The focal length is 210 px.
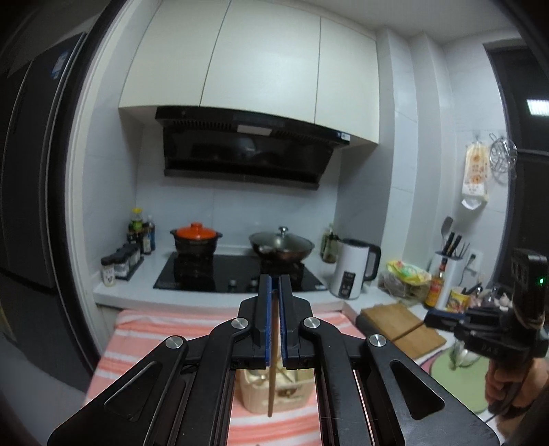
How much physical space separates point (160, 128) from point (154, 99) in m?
0.39

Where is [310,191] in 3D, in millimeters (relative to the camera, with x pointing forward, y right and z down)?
(1326, 240, -226)

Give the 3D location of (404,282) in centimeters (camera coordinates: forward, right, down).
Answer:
(82.9, 61.2, 25.8)

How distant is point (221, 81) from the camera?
2.359 feet

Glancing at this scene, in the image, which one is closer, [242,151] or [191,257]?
[191,257]

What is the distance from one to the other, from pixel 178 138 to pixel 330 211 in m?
1.03

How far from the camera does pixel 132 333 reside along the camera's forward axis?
1.681ft

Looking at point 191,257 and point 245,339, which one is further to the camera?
point 191,257

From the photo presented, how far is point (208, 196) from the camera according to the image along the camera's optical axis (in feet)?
3.87

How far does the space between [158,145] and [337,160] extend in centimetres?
113.3

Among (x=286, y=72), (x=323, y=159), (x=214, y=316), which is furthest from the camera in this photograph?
(x=323, y=159)

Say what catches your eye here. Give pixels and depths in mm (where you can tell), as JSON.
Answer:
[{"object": "single wooden chopstick", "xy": [273, 357]}, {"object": "beige utensil holder", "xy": [279, 395], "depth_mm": 338}]

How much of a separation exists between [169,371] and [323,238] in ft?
4.57

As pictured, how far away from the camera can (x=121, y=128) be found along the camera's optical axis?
70.9 cm

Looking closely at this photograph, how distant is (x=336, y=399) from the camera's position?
0.04 metres

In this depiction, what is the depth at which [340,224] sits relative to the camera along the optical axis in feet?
4.30

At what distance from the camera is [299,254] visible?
3.098ft

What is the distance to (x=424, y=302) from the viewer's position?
0.76 metres
